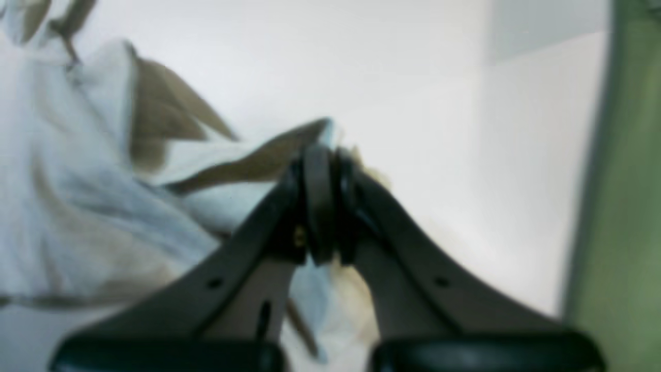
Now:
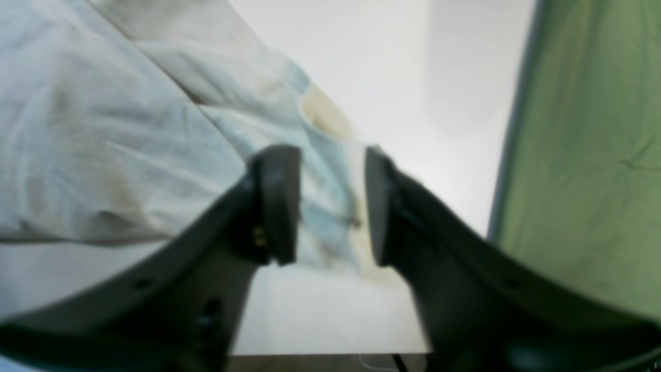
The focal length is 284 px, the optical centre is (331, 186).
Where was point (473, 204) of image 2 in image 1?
hidden
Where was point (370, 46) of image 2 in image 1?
[413, 164]
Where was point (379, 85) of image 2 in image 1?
[423, 200]
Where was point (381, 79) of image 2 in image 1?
[426, 194]
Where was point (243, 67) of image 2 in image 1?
hidden
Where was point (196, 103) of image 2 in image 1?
hidden
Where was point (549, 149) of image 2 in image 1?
[615, 261]
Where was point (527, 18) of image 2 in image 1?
[576, 129]
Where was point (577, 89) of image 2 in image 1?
[641, 197]
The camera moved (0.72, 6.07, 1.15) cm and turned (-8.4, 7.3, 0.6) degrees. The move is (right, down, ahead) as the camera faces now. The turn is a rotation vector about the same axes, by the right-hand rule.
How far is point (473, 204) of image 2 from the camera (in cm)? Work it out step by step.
Match in image 1: hidden, so can't triangulate
Estimated depth: about 26.9 cm
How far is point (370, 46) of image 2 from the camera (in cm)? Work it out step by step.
Match in image 1: (413, 164)
Lens distortion: small
With the camera's turn undone = (413, 164) rotated by (8.4, -7.3, -0.6) degrees = (376, 122)
Shift in y = 122 - 46 = 76 px
Pixels from centre = 122 - 186 = -64 px
Depth = (focal length * move down - pixels from centre * move ahead) / shift = (284 * 6.07 - (-64) * 1.15) / 76 = (1723.88 - (-73.6)) / 76 = 1797.48 / 76 = 23.7 cm
